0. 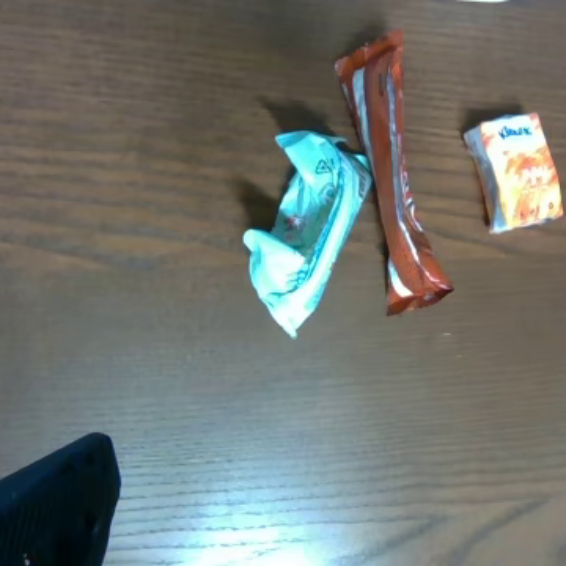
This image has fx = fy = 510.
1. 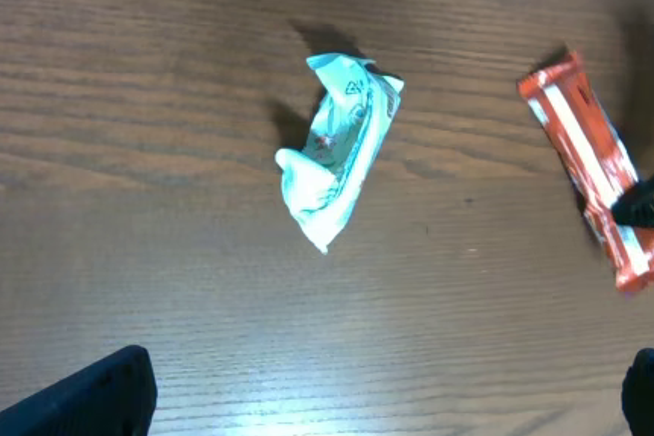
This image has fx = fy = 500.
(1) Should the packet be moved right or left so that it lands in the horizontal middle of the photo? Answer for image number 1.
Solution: left
